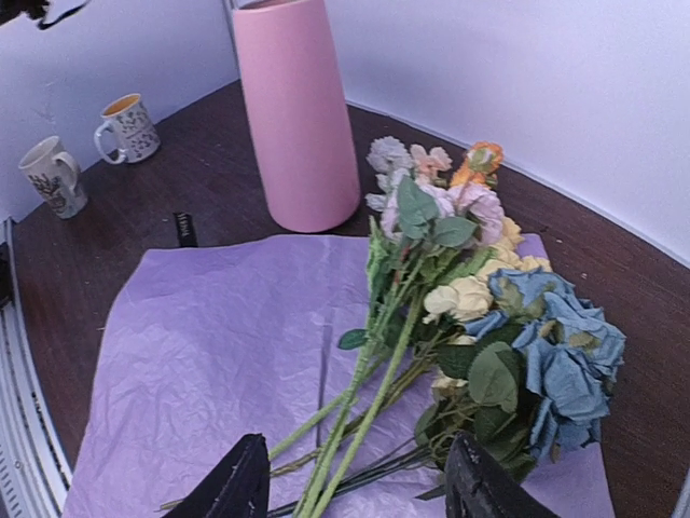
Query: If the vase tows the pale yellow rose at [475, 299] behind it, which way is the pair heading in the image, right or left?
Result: Left
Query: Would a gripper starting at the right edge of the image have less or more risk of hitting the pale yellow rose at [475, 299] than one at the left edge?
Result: More
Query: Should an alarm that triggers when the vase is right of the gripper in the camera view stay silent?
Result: Yes
